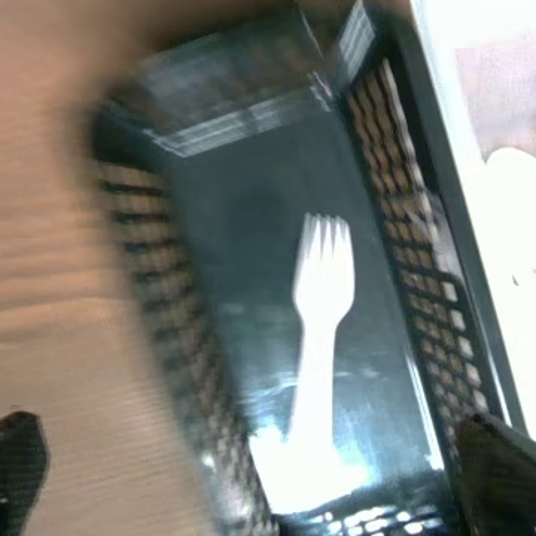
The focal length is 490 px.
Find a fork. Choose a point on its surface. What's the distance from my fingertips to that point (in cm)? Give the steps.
Where the fingertips would meet: pixel (240, 440), depth ≈ 9.5 cm
Fork: pixel (325, 258), depth ≈ 26.1 cm
Forward = object depth - fingertip depth = 26.1 - 9.5 = 16.6 cm
Right of the fingertips ≈ 4.4 cm
Down from the fingertips ≈ -4.0 cm
Straight-line distance = √(forward² + right² + down²) = √(16.6² + 4.4² + (-4.0)²) = 17.6 cm
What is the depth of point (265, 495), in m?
0.27
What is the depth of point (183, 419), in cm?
18.7
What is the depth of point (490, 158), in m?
0.25
